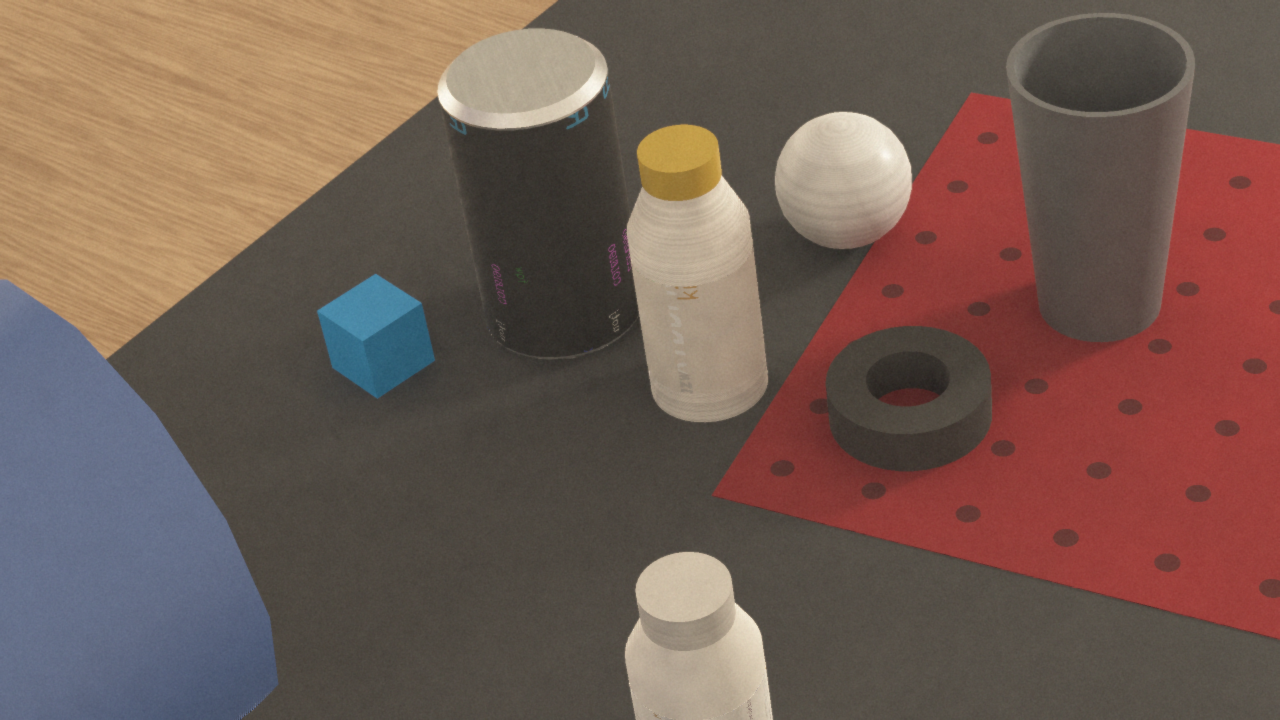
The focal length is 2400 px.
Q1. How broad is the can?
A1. Approx. 0.064 m.

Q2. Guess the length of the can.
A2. Approx. 0.133 m.

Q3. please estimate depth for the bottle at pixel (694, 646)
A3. Approx. 0.738 m.

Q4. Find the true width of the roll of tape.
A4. Approx. 0.062 m.

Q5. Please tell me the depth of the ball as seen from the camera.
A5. Approx. 0.970 m.

